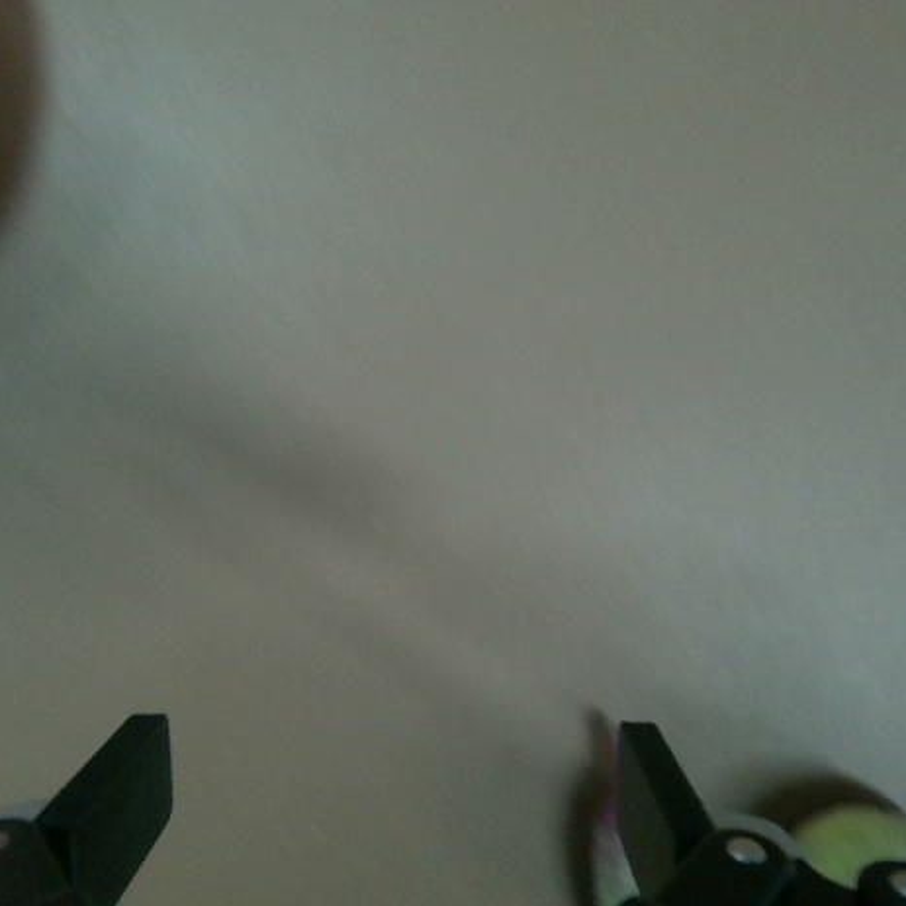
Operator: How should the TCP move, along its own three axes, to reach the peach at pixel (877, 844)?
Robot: right by 16.3 centimetres, down by 7.5 centimetres, forward by 9.4 centimetres
